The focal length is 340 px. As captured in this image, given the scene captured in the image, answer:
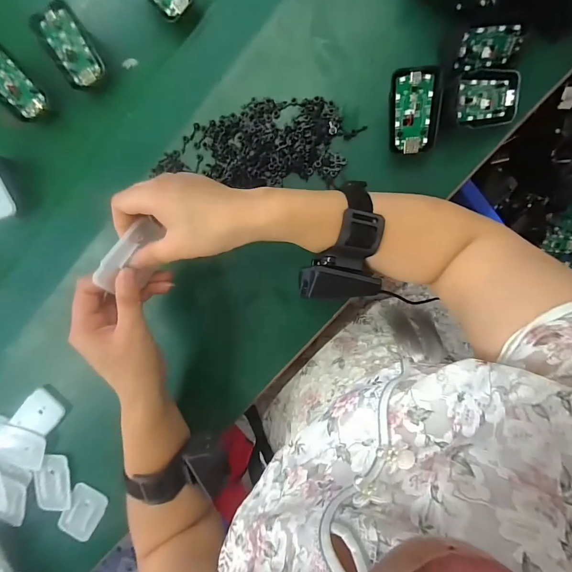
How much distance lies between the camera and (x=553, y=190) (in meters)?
0.574

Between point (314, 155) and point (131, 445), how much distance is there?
322 millimetres

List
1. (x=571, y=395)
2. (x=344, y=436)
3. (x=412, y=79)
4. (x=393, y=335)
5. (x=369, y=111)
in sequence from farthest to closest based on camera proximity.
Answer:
(x=393, y=335)
(x=369, y=111)
(x=412, y=79)
(x=344, y=436)
(x=571, y=395)

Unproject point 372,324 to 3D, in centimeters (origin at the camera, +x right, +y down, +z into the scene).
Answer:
(10.5, 4.7, 41.8)

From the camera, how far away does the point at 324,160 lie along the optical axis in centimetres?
34.2

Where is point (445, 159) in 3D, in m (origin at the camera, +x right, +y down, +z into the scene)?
(0.167, -0.132, 0.358)

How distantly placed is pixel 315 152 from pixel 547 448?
29.1 centimetres

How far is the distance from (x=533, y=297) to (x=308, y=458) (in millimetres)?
204

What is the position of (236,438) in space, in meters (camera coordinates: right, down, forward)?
(-0.077, 0.237, 0.534)

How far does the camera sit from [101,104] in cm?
35.6

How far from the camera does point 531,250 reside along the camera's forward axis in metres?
0.254

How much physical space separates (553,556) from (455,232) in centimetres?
20.5

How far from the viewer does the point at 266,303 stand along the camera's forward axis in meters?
0.366

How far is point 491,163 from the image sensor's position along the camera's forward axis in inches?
21.40

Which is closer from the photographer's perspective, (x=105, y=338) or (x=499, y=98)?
(x=105, y=338)

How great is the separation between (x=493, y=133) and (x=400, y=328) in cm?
22.6

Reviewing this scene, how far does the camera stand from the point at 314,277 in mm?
282

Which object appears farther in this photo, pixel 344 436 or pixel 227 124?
pixel 227 124

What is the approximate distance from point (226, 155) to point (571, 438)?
335 mm

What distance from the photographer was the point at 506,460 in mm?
167

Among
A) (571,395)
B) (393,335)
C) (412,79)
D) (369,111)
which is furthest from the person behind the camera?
(393,335)

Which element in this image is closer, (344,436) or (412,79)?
(344,436)

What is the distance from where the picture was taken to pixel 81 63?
335 millimetres
